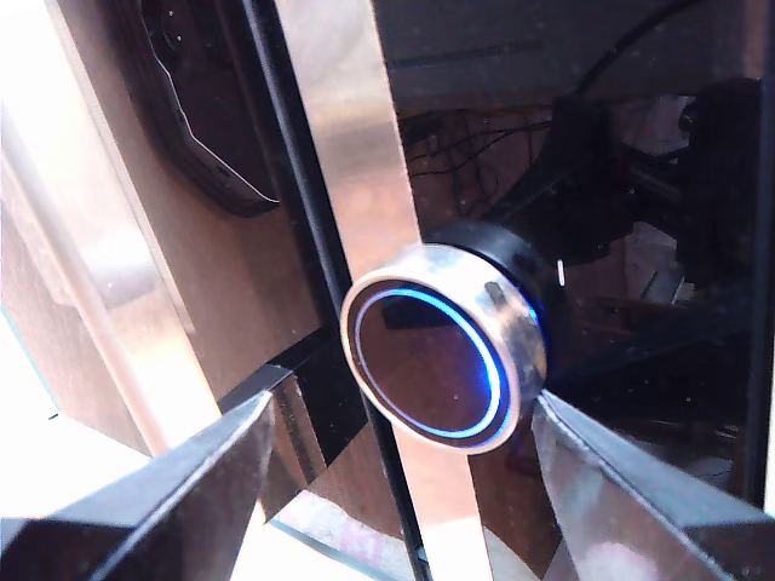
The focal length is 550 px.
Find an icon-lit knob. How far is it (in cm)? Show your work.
Pixel: (442, 338)
Edges: (348, 293), (539, 389)
Size in the image = √((539 − 348)² + (389 − 293)²) = 214 px
Physical size ≈ 4.9 cm
Depth = focal length × physical size ÷ size in the image = 550 × 4.9 ÷ 214 = 12.6 cm
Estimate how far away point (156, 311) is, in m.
0.151
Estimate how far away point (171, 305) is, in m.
0.153
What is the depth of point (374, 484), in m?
0.200
